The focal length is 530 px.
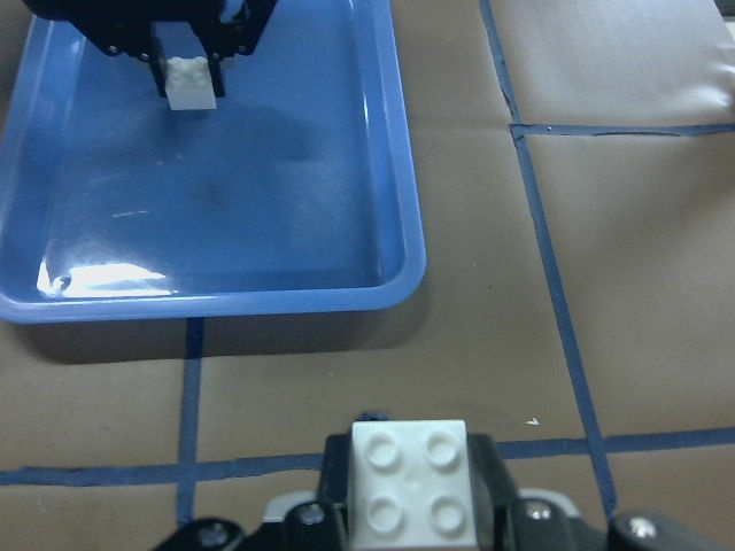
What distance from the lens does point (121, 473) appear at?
28.6 cm

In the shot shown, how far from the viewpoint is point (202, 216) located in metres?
0.358

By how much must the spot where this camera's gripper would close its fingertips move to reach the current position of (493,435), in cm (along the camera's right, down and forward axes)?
(5.9, 3.6, 15.2)

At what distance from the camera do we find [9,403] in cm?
29.6

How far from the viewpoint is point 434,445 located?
0.150m

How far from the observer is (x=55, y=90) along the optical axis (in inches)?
14.95

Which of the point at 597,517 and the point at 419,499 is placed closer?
the point at 419,499

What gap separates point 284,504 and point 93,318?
0.145 m

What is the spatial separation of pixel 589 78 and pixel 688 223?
5.92 inches

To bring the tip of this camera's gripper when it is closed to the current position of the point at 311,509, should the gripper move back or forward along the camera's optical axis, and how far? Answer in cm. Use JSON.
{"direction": "back", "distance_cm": 4.7}

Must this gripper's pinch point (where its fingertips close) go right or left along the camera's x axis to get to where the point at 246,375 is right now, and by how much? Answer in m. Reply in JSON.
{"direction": "left", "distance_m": 0.087}

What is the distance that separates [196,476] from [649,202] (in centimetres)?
36.1

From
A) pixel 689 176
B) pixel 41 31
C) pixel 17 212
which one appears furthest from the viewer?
pixel 689 176

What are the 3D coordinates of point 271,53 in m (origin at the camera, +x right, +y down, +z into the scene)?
(-0.083, -0.177, 0.430)

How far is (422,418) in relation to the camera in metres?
0.313

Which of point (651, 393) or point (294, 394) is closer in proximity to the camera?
point (294, 394)

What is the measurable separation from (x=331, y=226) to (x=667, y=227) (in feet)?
0.809

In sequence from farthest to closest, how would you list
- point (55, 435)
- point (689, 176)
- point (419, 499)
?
point (689, 176) → point (55, 435) → point (419, 499)

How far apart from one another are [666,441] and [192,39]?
0.405 m

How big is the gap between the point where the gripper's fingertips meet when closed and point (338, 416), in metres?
0.155

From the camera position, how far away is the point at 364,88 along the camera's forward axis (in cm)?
42.0

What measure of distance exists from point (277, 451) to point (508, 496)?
202 millimetres

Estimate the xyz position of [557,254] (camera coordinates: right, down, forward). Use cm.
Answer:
(12.8, -1.2, 37.1)

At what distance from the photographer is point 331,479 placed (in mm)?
130

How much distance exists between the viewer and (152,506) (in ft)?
0.920

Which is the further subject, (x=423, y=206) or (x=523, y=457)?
(x=423, y=206)

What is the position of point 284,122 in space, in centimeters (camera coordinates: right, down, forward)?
(-6.8, -11.3, 40.0)
